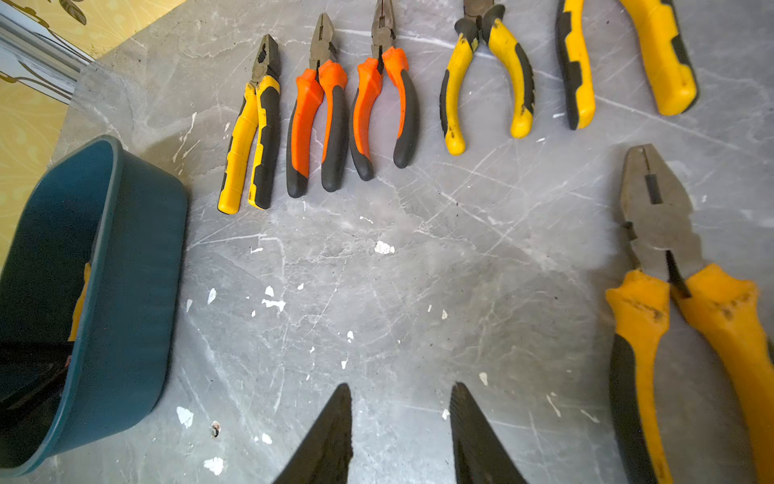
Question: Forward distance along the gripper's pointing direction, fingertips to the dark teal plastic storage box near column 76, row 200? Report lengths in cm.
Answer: It's 19.5 cm.

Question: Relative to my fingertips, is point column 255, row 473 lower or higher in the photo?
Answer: In the photo, point column 255, row 473 appears lower than the fingertips.

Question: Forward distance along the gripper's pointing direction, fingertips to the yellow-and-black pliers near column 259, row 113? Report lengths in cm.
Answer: It's 20.9 cm.

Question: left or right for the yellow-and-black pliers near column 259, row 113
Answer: Left.

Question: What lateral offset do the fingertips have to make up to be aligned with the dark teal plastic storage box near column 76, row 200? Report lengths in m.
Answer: That's 0.321 m left.

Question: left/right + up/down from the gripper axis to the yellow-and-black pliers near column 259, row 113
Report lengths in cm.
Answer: It's 12.7 cm left and 7.6 cm up.

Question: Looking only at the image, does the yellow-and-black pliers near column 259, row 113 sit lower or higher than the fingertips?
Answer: The yellow-and-black pliers near column 259, row 113 is higher in the image.

